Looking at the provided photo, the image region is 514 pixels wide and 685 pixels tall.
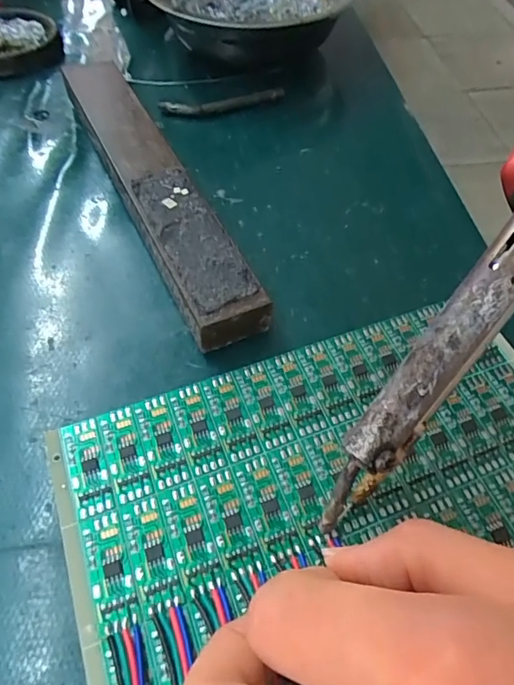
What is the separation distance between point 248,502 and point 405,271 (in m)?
0.118

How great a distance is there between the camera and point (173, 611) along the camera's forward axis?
0.443 ft

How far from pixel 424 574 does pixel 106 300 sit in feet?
0.486

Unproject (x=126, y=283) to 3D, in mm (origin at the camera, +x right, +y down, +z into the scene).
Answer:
(-54, -24, 204)

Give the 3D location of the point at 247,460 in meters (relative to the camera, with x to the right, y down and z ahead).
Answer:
(-0.003, 0.038, 0.159)

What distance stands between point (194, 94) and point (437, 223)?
0.164m

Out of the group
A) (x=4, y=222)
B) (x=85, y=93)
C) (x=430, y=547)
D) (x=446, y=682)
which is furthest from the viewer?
(x=85, y=93)

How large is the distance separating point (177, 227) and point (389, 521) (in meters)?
0.131

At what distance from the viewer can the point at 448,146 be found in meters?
1.474

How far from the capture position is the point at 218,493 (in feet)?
0.504

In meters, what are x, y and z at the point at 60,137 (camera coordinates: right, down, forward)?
(-0.105, -0.109, 0.264)

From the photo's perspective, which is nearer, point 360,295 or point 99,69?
point 360,295

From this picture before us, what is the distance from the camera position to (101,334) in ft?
0.619

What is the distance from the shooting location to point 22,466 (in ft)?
0.525

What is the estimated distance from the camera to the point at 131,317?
19.4cm

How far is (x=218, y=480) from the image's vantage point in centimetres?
15.6

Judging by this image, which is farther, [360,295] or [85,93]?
[85,93]

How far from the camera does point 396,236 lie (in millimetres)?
222

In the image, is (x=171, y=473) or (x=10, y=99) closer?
(x=171, y=473)

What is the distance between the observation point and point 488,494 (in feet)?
0.507

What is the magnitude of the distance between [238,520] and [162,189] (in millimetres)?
136

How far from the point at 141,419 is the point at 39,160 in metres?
0.163

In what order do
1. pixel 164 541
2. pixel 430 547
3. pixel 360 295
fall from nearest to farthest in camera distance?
pixel 430 547 < pixel 164 541 < pixel 360 295
